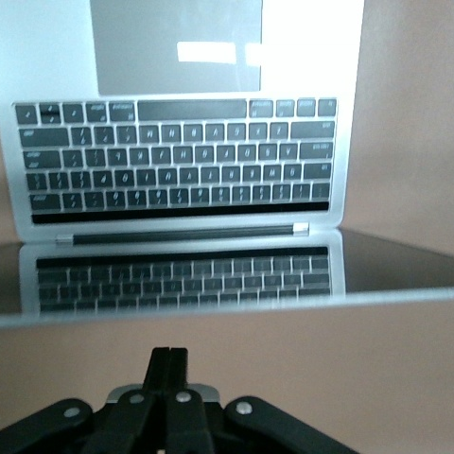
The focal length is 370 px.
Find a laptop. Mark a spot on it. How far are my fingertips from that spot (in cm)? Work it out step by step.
Where the fingertips would meet: at (170, 369), depth ~ 16.4 cm
Laptop: at (174, 131), depth ~ 31.3 cm
Forward = object depth - fingertip depth = 31.3 - 16.4 = 14.9 cm
Right of the fingertips ~ -0.5 cm
Down from the fingertips ~ -14.7 cm
Distance = sqrt(forward**2 + right**2 + down**2) = sqrt(14.9**2 + (-0.5)**2 + (-14.7)**2) = 20.9 cm
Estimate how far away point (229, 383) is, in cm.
40.4
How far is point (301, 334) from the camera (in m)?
0.39
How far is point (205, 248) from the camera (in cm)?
34.5
